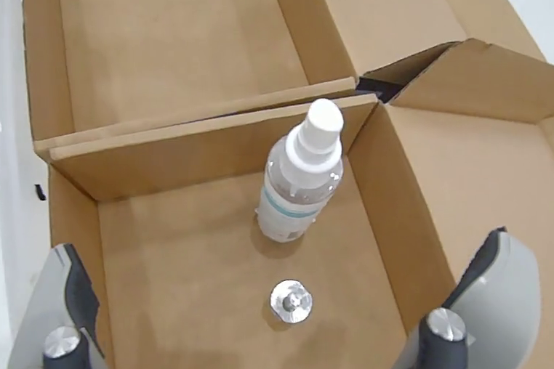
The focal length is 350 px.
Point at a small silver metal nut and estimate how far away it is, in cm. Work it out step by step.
Position in the image: (288, 299)
Edge pixels: (275, 286), (306, 317)
Size in pixels = √((306 - 275)² + (317 - 286)²) = 44 px
Real size ≈ 3.1 cm
Distance = focal length × real size / size in pixels = 350 × 3.1 / 44 = 24.7 cm
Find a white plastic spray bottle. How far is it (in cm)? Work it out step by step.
Position in the image: (301, 180)
Edge pixels: (271, 149), (333, 193)
Size in pixels = √((333 - 271)² + (193 - 149)²) = 76 px
Real size ≈ 3.9 cm
Distance = focal length × real size / size in pixels = 350 × 3.9 / 76 = 18.0 cm
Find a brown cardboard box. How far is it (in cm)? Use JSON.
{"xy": [178, 324], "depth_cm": 24.3}
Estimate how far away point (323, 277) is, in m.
0.259
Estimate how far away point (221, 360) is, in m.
0.238
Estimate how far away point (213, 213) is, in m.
0.268
